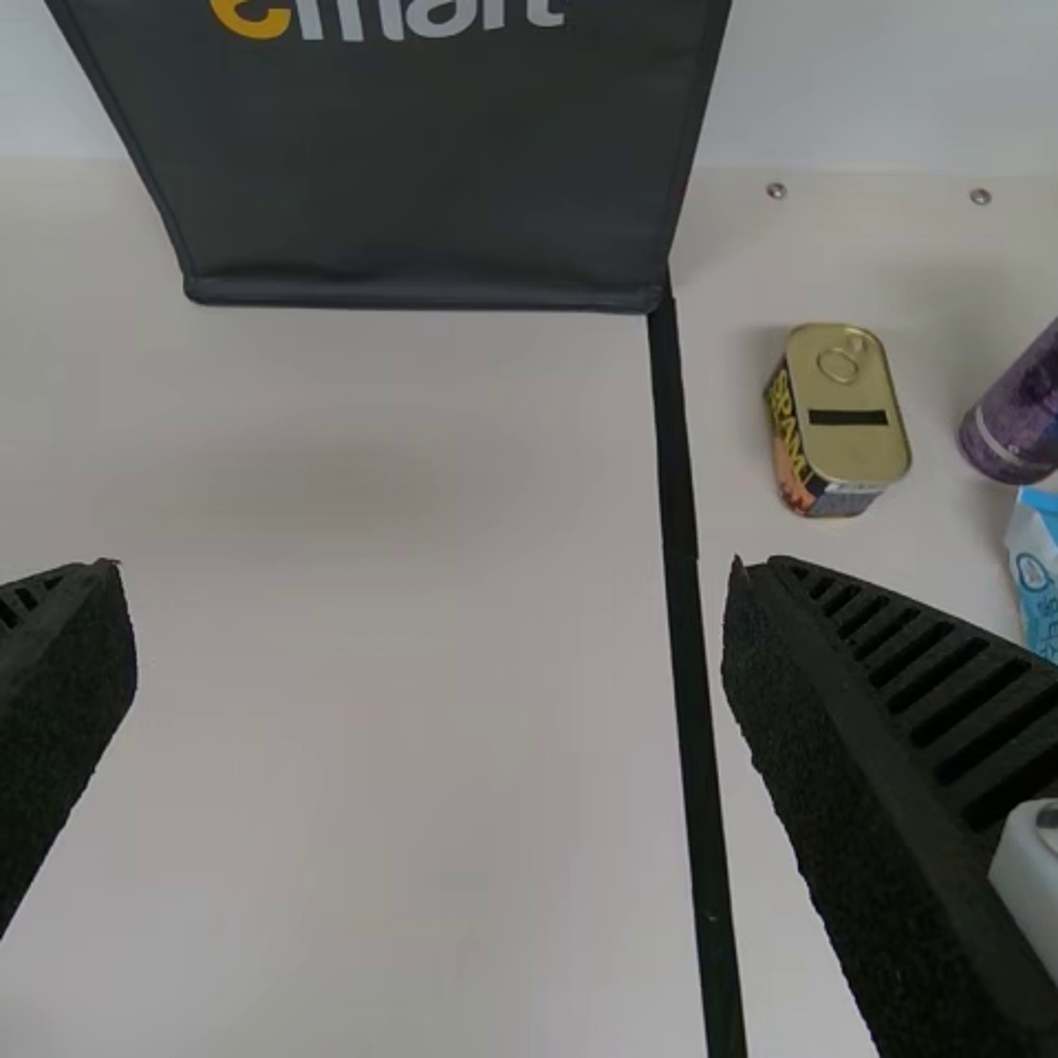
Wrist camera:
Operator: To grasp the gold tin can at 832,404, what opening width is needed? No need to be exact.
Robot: 6 cm
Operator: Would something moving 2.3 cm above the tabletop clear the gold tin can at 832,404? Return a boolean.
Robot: False
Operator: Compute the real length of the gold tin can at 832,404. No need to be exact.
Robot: 11 cm
